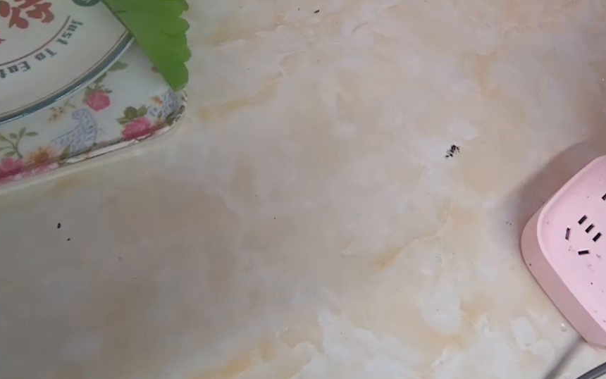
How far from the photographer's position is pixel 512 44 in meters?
0.336

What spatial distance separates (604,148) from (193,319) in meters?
0.286

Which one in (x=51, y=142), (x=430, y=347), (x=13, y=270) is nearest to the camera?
(x=430, y=347)

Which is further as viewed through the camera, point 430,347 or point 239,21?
point 239,21

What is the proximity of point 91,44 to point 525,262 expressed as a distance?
291mm

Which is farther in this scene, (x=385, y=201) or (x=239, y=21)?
(x=239, y=21)

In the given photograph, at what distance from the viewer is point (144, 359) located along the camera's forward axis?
0.268 m

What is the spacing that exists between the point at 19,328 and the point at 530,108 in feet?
1.044

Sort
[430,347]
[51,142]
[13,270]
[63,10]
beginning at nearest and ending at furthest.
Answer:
[430,347] < [13,270] < [51,142] < [63,10]

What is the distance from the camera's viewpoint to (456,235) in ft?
0.929

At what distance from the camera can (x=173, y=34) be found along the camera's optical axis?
11.68 inches

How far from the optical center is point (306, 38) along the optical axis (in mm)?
338

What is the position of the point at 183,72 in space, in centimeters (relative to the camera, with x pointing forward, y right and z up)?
(29.5, -6.3, 6.3)

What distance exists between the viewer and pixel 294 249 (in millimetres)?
285

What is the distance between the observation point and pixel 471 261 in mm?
277

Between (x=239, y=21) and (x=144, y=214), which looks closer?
(x=144, y=214)

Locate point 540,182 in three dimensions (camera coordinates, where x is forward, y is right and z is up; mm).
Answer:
(294, 161, 5)

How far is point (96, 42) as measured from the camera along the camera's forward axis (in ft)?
1.071

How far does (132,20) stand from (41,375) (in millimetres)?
177

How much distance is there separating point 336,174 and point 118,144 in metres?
0.119

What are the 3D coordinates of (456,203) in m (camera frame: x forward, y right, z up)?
(0.291, 0.099, -0.009)

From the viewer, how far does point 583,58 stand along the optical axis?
0.330m

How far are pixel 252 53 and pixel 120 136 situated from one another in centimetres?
9.2
